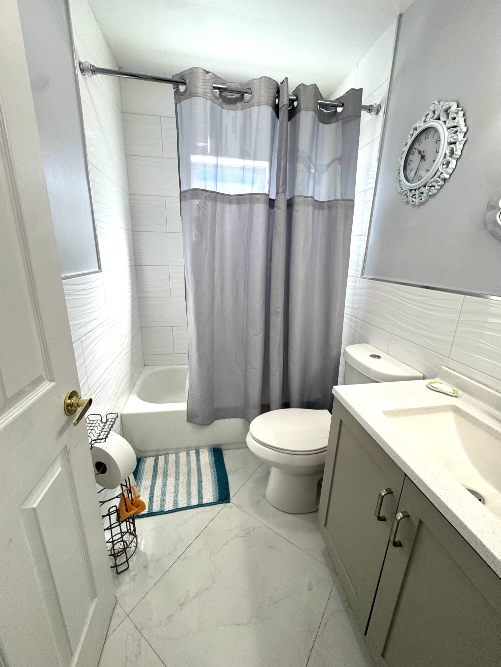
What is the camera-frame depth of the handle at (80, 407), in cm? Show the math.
Edge pixels: (91, 398), (73, 426)
Actual size across the line of sight ~ 8.6 cm
Size in pixels = sqrt((91 - 73)**2 + (426 - 398)**2) = 33 px
Focal length ~ 270 px
Distance from the camera = focal length * actual size / size in pixels = 270 * 8.6 / 33 = 70.4 cm
